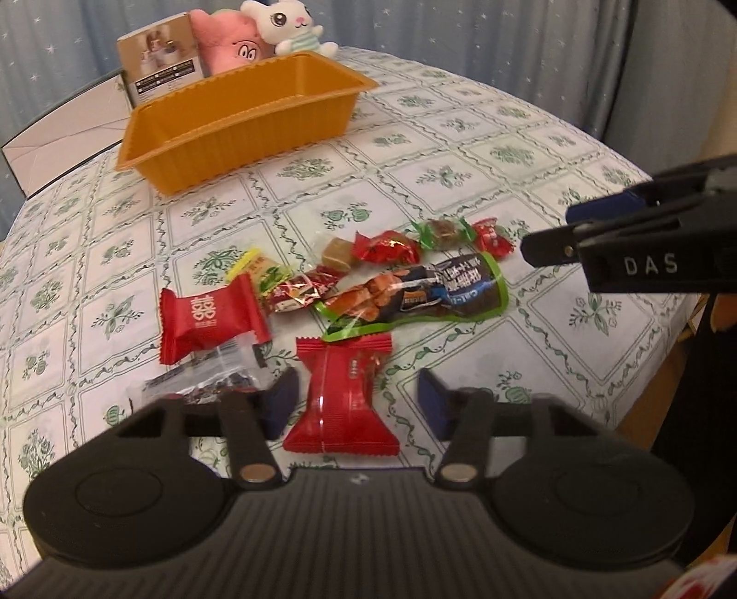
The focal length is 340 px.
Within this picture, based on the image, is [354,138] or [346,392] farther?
[354,138]

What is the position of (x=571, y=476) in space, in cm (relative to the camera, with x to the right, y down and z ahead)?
(4.2, 3.7, 5.1)

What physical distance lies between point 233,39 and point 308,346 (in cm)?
58.8

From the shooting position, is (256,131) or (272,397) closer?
(272,397)

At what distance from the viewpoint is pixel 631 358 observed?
0.167 m

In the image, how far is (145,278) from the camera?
9.45 inches

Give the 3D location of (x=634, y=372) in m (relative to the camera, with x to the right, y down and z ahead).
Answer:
(0.174, 0.051, 0.161)

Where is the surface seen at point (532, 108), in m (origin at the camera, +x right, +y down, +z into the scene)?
(0.252, -0.265, 0.402)

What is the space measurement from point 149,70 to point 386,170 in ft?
1.547

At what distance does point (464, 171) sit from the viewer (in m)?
0.297

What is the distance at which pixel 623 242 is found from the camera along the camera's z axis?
0.087 meters

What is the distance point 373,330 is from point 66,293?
0.287 meters

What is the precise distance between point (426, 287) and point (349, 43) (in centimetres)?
84.6

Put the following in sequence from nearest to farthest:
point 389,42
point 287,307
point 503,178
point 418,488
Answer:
1. point 418,488
2. point 287,307
3. point 503,178
4. point 389,42

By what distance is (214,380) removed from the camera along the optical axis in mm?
161

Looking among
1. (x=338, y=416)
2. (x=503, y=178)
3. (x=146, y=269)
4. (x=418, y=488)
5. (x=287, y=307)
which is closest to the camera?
(x=418, y=488)

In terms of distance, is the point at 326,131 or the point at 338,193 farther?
the point at 326,131

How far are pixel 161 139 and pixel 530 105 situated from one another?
1.743ft

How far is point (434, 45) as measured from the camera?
2.541 feet

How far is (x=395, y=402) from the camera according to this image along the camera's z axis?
0.171 meters

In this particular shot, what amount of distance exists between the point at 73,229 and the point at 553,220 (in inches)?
19.93

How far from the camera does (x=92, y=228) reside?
29.4cm

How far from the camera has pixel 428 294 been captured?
190mm
